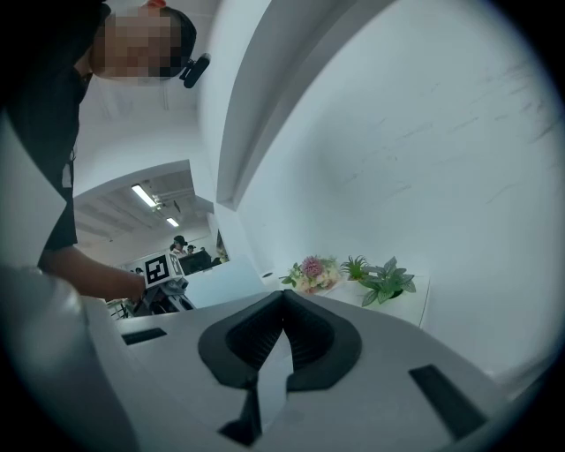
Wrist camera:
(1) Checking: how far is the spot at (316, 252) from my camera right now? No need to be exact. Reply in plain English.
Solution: Looking through the camera, the spot at (316, 252) is about 48 cm away.
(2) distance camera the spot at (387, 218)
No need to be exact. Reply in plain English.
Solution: The spot at (387, 218) lies at roughly 25 cm from the camera.
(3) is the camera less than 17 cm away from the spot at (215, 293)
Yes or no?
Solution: no
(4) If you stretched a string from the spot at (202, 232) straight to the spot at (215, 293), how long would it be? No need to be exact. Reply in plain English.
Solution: The 3D distance between the spot at (202, 232) and the spot at (215, 293) comes to 595 cm.
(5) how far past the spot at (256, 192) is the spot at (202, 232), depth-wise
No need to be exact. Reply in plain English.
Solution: The front-to-back separation from the spot at (256, 192) back to the spot at (202, 232) is 455 cm.
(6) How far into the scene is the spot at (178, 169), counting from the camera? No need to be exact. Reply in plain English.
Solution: The spot at (178, 169) is at a depth of 133 cm.
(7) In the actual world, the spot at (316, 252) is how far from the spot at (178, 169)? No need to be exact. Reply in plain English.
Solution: From the spot at (316, 252) to the spot at (178, 169) it is 184 cm.
